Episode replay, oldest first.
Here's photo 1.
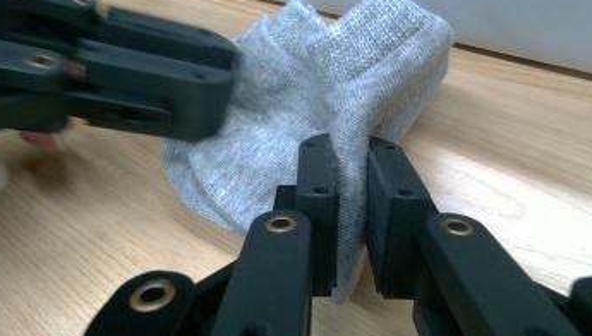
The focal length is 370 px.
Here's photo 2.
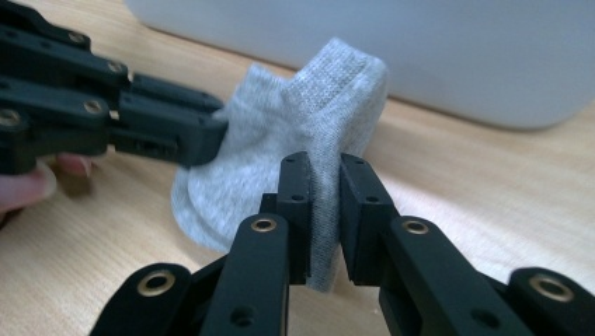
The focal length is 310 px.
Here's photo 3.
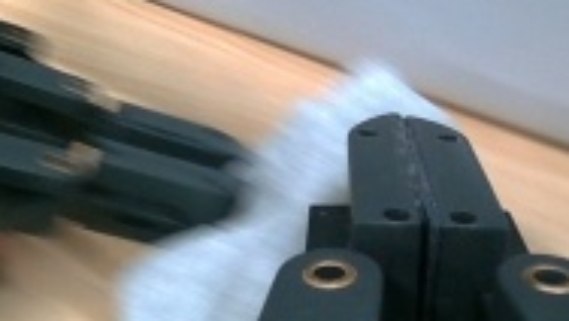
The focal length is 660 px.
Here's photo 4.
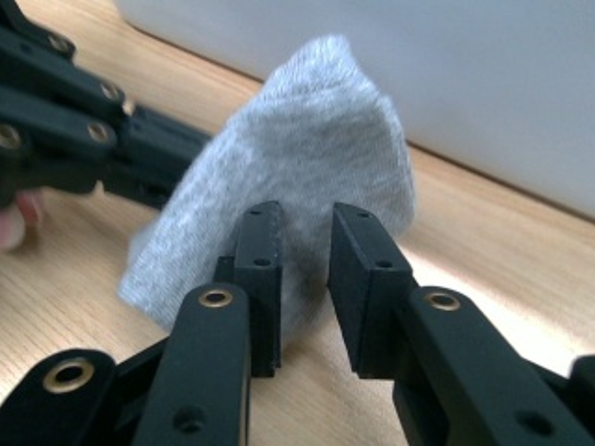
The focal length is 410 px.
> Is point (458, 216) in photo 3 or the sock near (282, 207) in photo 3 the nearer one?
point (458, 216) in photo 3
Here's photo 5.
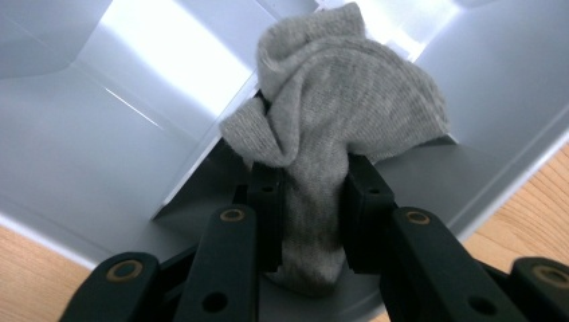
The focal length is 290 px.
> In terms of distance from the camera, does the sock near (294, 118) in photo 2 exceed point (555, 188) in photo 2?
no
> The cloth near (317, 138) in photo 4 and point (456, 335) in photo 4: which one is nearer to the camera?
point (456, 335) in photo 4
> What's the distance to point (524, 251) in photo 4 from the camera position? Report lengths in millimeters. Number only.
143
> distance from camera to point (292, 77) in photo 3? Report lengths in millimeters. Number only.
229
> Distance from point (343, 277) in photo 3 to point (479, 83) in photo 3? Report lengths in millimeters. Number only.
131
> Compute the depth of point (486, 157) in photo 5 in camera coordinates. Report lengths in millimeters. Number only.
84
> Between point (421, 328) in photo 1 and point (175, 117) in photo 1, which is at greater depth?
point (175, 117) in photo 1
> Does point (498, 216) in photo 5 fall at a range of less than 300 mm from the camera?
yes
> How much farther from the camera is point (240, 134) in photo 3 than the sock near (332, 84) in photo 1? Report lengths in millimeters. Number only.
125
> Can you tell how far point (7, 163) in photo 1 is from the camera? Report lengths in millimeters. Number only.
172
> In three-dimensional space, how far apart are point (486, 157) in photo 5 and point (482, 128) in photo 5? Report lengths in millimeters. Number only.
12
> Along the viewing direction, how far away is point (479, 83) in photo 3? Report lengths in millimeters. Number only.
186
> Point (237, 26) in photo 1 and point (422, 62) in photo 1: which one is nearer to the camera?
point (422, 62) in photo 1
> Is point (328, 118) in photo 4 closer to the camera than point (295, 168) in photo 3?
yes
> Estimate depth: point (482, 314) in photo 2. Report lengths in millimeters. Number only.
45
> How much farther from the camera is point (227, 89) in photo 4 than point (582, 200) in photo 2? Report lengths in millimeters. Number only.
70
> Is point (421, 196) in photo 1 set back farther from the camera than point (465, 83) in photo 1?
no
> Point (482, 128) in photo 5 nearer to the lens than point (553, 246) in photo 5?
yes
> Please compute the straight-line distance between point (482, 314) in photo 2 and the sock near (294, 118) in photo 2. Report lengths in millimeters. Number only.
68
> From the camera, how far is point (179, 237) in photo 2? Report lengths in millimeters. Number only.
134
